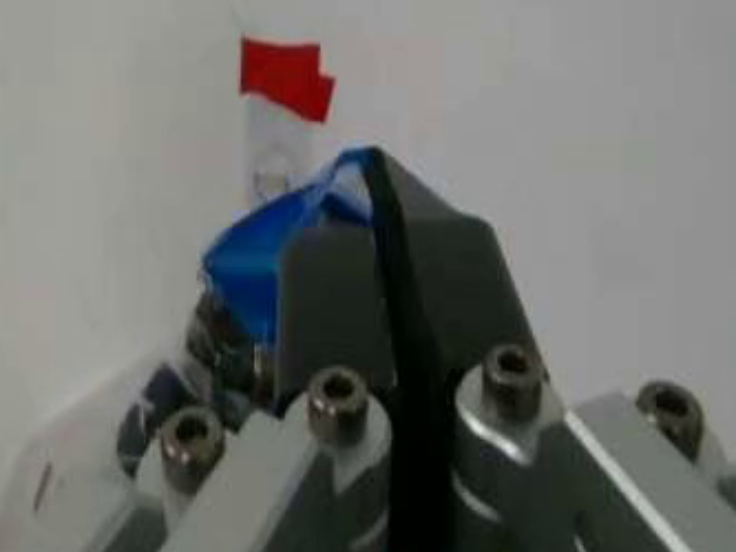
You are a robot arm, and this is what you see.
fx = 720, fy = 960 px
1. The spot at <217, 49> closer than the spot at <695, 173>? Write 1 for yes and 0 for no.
0
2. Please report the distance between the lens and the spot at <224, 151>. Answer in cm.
42.3 cm
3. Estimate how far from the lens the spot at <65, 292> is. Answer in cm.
46.9 cm
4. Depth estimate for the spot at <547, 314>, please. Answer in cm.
38.0 cm
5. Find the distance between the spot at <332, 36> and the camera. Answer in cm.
39.6 cm
